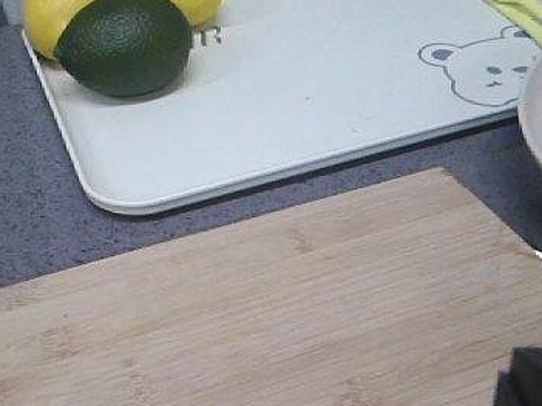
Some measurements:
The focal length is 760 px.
> how far away is the surface at (x=397, y=362) from the camera in this shot
[metres] Roughly is fine. Number only.
0.31
> how far away is the surface at (x=430, y=14) from the camera in this shot
[metres] Roughly is fine. Number only.
0.59
> how far away is the surface at (x=39, y=102) from the camera in this shot
[metres] Roughly is fine. Number only.
0.50
> how far away is the surface at (x=96, y=295) from the camera in this shot
[metres] Roughly is fine. Number only.
0.34
> how far away is the surface at (x=494, y=99) from the camera in this shot
[metres] Roughly is fine. Number only.
0.49
